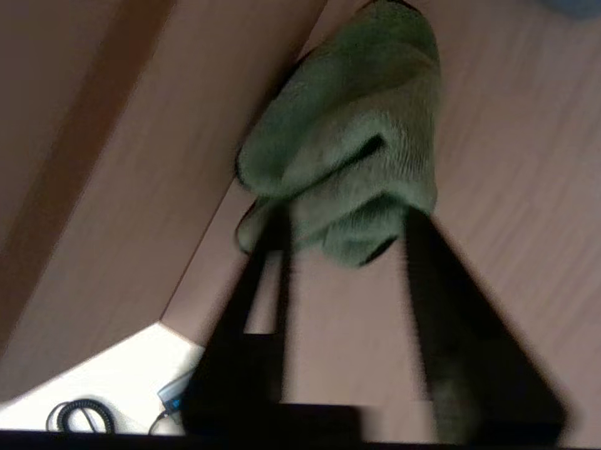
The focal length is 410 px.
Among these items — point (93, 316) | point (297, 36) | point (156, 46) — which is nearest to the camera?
point (156, 46)

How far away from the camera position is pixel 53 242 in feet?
0.46

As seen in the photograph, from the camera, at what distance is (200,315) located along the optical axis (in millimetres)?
288

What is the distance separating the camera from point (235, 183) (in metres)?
0.29

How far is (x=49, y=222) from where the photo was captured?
0.14 m

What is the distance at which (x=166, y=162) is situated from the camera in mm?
185

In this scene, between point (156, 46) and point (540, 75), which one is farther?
point (540, 75)

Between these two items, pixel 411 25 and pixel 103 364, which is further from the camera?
pixel 103 364

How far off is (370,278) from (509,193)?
0.11 m

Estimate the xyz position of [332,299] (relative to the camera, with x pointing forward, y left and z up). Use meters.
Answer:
(0.279, -0.022, -0.051)

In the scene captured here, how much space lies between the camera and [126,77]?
0.14 m

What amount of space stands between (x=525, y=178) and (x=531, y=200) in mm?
15

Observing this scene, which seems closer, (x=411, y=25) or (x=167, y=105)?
(x=167, y=105)

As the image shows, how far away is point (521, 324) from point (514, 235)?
60 mm

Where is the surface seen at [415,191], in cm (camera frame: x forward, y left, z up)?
(16.8, -4.8, 1.4)

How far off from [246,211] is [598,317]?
0.803ft

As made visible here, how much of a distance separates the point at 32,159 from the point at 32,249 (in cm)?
3.3

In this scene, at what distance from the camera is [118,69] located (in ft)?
0.44

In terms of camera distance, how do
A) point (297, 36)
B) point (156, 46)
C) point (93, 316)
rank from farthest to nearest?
point (297, 36) > point (93, 316) > point (156, 46)

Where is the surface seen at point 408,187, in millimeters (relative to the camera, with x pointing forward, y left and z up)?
(167, -45, 16)

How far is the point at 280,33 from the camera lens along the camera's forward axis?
0.759ft

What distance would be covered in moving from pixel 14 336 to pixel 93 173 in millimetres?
65

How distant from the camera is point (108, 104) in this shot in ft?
0.45
